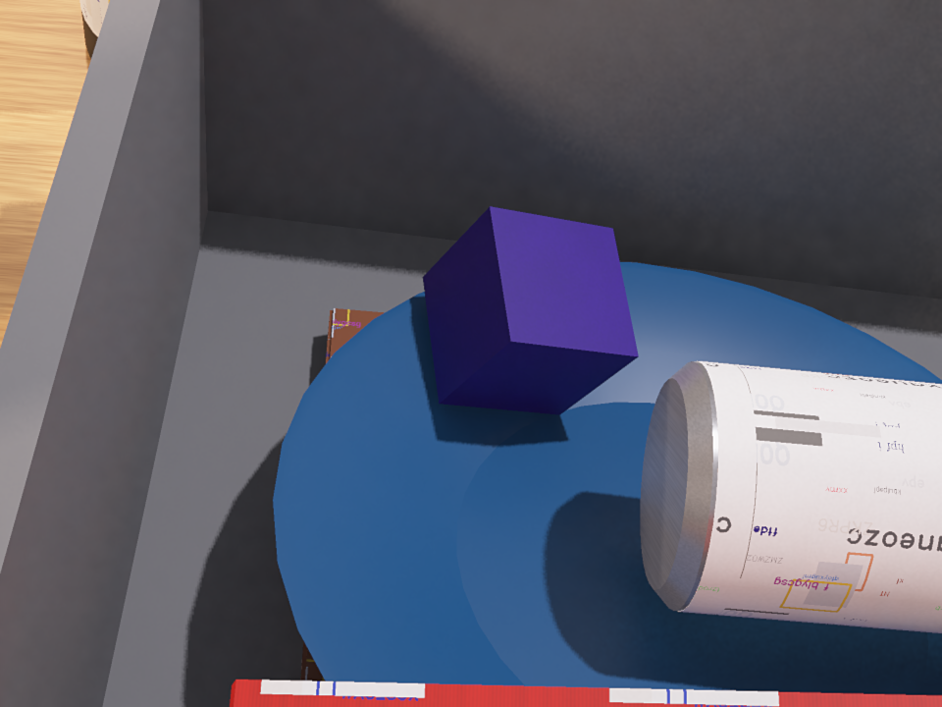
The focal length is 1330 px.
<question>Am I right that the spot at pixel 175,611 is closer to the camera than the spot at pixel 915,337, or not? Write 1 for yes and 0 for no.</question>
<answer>1</answer>
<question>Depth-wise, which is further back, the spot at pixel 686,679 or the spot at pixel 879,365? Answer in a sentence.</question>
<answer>Between the spot at pixel 686,679 and the spot at pixel 879,365, the object deeper in the scene is the spot at pixel 879,365.</answer>
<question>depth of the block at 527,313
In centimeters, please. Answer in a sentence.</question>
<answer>The block at 527,313 lies at roughly 30.6 cm from the camera.</answer>
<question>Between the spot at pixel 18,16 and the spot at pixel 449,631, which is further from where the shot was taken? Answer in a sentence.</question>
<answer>Comparing the spot at pixel 18,16 and the spot at pixel 449,631, the more distant object is the spot at pixel 18,16.</answer>
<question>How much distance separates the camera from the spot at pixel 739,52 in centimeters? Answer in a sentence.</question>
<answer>The estimated depth of the spot at pixel 739,52 from the camera is 34.1 cm.</answer>
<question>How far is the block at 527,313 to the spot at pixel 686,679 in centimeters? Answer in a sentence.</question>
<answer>The block at 527,313 and the spot at pixel 686,679 sit about 8.9 cm from each other.</answer>
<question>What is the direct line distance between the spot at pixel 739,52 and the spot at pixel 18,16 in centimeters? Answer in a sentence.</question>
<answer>distance from the spot at pixel 739,52 to the spot at pixel 18,16 is roughly 24.2 cm</answer>
